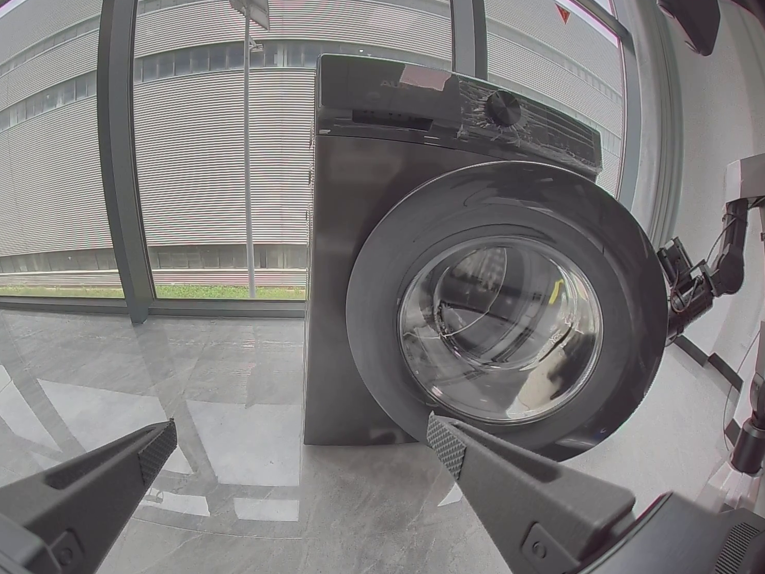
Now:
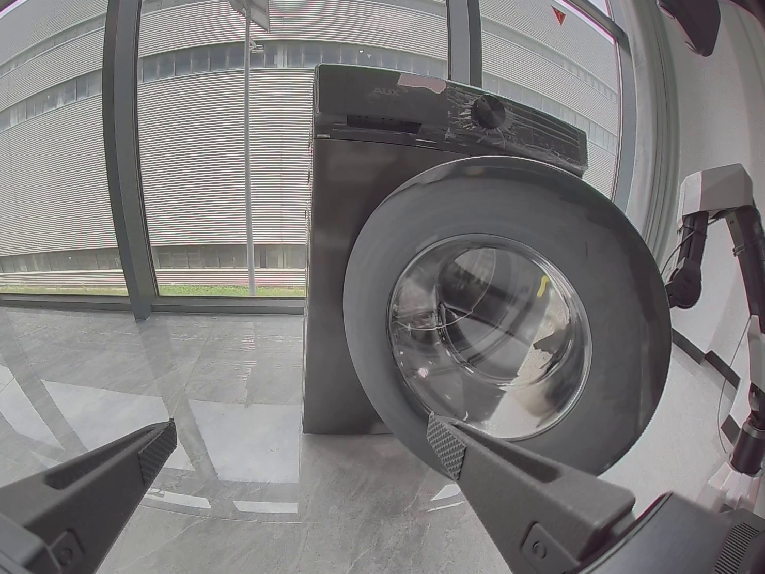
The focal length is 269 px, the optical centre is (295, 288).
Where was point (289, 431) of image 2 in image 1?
[290, 441]
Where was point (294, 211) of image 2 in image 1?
[295, 211]
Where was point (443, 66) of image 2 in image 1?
[446, 67]
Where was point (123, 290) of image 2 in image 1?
[120, 292]
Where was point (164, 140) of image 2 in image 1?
[162, 140]
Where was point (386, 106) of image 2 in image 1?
[394, 101]
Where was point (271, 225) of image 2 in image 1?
[272, 225]
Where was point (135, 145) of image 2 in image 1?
[131, 146]
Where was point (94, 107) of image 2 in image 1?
[92, 107]
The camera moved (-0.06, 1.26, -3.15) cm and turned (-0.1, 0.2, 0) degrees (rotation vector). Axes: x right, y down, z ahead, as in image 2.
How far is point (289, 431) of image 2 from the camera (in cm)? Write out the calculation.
In image 1: (290, 441)
Lens distortion: too large to triangulate
Depth ≈ 71.0 cm
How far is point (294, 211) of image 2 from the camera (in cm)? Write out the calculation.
In image 1: (295, 211)
Lens distortion: small
Without the rotation = (295, 211) rotated by (0.1, -0.2, 0) degrees = (294, 210)
Disparity in y = 210 − 211 = -1 px, too small to triangulate
Depth ≈ 118.6 cm
